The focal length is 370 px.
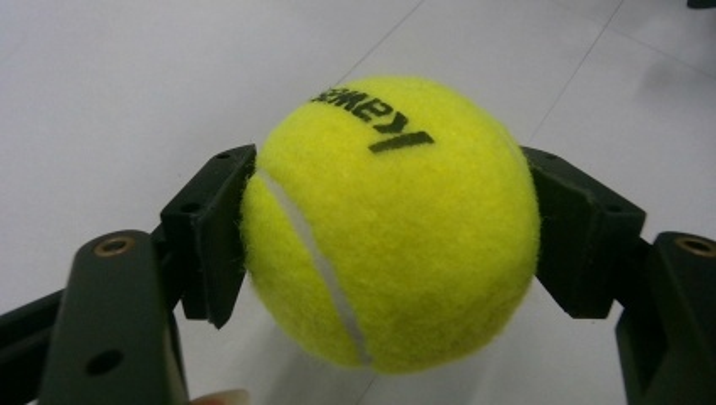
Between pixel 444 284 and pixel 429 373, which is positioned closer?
pixel 444 284

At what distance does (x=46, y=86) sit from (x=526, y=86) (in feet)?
0.779

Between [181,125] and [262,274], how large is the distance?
0.389ft

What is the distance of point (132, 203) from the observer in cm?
15.2

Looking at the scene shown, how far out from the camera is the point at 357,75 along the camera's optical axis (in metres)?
0.185

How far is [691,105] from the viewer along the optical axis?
0.187 m

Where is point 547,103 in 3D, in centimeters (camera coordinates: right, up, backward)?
(9.6, 5.0, -18.4)

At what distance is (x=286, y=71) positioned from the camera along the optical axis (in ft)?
0.604

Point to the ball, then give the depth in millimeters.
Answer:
(392, 223), 67 millimeters

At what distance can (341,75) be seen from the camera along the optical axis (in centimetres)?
18.5

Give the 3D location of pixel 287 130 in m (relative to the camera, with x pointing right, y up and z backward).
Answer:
(-0.016, 0.016, -0.084)

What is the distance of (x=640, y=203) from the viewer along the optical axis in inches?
6.41

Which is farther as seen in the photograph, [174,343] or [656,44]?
[656,44]

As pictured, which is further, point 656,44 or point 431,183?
point 656,44

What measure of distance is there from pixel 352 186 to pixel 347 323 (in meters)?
0.027

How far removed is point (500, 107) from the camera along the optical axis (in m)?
0.181

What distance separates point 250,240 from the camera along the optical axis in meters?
0.084
